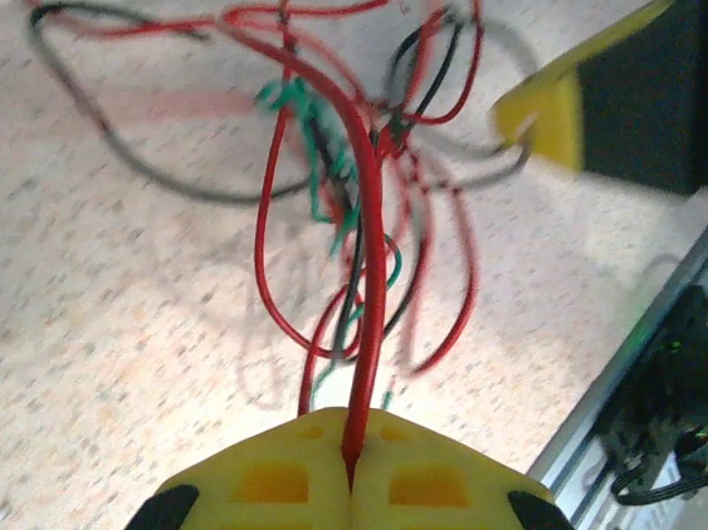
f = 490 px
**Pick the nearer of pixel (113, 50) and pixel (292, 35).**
Pixel (113, 50)

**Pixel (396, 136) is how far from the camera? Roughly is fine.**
Approximately 26 cm

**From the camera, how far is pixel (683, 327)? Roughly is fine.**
Approximately 41 cm

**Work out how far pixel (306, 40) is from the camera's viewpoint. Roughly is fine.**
Approximately 24 cm

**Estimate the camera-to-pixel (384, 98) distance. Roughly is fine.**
Approximately 26 cm

